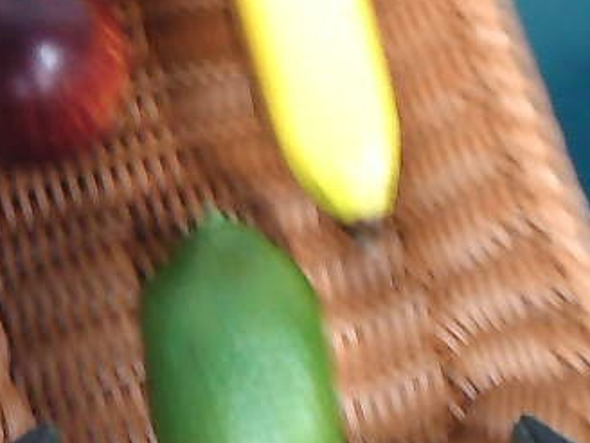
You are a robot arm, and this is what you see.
Operator: Could you tell me how far apart the wicker basket at (x=475, y=265) and the point at (x=211, y=344) really are? (in inches)
Robot: 3.5in
Operator: Where in the image do you see a dark red-purple fruit, and how far from the camera (in inches)?
Robot: (x=11, y=42), 8.1in
Operator: Give the pixel coordinates of the banana.
Robot: (x=297, y=4)
